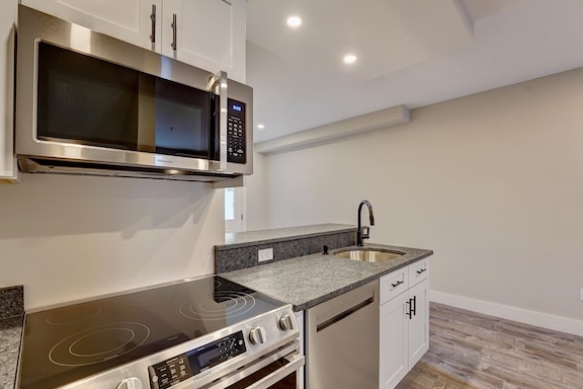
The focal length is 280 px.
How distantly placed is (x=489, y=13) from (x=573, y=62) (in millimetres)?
1409

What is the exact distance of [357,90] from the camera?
128 inches

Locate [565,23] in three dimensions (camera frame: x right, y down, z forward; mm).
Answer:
(1983, -1233, 2017)

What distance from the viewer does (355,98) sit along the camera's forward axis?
3.49 metres

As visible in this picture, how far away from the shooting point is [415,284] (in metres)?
2.04

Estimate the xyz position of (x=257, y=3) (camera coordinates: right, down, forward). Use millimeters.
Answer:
(-197, -1117, 1657)

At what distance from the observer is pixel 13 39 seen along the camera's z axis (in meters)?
0.84

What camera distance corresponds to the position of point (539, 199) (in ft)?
9.38

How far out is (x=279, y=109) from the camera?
3970mm

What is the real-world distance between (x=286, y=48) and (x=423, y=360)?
2688mm

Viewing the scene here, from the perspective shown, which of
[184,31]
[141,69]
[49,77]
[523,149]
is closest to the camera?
[49,77]

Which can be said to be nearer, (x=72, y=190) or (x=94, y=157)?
(x=94, y=157)

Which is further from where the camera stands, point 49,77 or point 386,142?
point 386,142

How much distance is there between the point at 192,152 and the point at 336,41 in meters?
1.42

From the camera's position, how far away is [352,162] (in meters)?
4.50

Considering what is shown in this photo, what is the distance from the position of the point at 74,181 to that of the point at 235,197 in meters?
4.50

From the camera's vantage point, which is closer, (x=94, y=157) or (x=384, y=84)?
(x=94, y=157)

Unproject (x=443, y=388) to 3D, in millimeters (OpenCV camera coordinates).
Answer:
(1060, 1348, 1904)

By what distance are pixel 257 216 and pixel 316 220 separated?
1585mm

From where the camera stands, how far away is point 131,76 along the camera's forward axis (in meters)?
1.03

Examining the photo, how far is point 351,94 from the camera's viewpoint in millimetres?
3366

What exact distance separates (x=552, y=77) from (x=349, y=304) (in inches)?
127

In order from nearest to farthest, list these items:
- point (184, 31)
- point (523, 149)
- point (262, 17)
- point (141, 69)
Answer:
1. point (141, 69)
2. point (184, 31)
3. point (262, 17)
4. point (523, 149)
